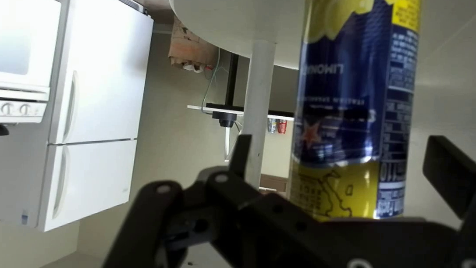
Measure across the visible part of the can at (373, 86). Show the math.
Actual size ≈ 5.2 cm
Endpoints: (299, 79), (414, 90)
Size in the image = sqrt((414 - 299)^2 + (90 - 79)^2) = 116 px
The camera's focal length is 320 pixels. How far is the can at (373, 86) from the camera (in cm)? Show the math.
Depth = focal length * actual size / size in the image = 320 * 5.2 / 116 = 14.3 cm
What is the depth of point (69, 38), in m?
1.808
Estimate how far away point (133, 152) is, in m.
2.495
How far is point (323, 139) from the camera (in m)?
0.140
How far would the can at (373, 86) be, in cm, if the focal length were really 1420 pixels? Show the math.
Depth = focal length * actual size / size in the image = 1420 * 5.2 / 116 = 63.7 cm
